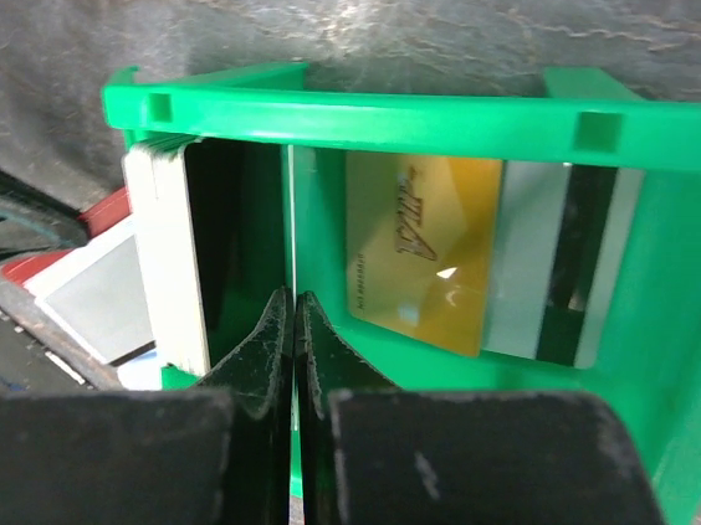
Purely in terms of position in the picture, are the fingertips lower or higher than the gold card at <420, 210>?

lower

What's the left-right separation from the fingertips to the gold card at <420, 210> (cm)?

right by 4.3cm

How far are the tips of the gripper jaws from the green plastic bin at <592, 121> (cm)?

approx. 9.3cm

